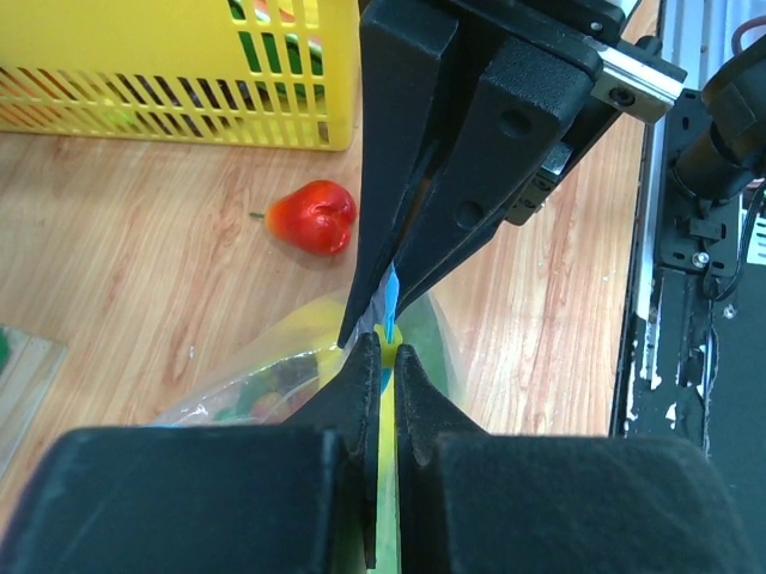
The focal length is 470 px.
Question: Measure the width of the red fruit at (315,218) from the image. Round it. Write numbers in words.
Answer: Six centimetres.

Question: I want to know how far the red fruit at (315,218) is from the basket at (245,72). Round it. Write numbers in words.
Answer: Twelve centimetres.

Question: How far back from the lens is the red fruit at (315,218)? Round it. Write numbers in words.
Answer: Thirty-seven centimetres.

